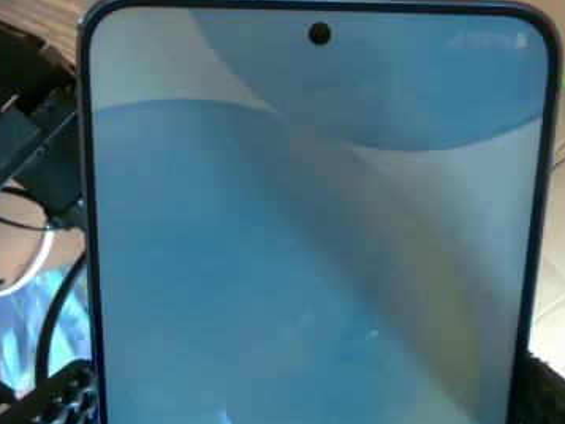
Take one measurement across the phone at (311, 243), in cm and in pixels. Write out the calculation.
True size ~ 7.3 cm
Edge pixels: (87, 240), (538, 248)
Apparent size = sqrt((538 - 87)**2 + (248 - 240)**2) = 451 px
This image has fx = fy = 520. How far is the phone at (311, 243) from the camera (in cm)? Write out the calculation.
Distance = focal length * true size / apparent size = 520 * 7.3 / 451 = 8.4 cm
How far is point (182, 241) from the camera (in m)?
0.084
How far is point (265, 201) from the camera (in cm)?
8.3
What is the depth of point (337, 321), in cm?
8.7
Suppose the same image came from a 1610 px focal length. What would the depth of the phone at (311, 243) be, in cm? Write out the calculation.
Distance = focal length * true size / apparent size = 1610 * 7.3 / 451 = 26.1 cm
